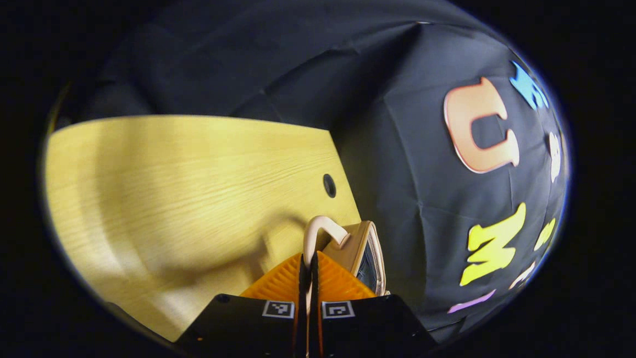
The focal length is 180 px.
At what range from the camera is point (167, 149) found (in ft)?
0.289

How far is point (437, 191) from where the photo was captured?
1.219 feet

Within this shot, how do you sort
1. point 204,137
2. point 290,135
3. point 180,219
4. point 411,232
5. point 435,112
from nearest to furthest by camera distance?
point 180,219, point 204,137, point 290,135, point 435,112, point 411,232

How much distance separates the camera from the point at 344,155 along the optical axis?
0.437 meters

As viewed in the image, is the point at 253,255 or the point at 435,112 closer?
the point at 253,255

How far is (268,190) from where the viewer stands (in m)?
0.176

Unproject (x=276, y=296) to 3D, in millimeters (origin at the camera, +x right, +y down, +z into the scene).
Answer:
(-22, 74, 74)

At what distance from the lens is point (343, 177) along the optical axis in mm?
423

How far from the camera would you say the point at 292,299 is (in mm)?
72

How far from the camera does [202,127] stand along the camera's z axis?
120mm

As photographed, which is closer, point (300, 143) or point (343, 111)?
point (300, 143)

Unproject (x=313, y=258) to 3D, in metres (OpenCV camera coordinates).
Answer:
(-0.003, 0.072, 0.126)

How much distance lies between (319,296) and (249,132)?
181 mm

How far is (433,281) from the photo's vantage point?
0.414 meters

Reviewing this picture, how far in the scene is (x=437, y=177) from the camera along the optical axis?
0.365 meters

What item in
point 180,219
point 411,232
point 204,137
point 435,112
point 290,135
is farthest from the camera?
point 411,232

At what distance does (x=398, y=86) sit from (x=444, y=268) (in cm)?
64.0

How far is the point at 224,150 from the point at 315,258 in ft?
0.425

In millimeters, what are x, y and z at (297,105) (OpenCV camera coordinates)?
(-56, -228, 435)

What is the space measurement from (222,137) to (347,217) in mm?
302

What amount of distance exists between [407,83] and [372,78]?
8.8 centimetres

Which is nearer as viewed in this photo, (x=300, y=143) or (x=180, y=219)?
(x=180, y=219)

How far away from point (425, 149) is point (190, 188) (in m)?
0.447
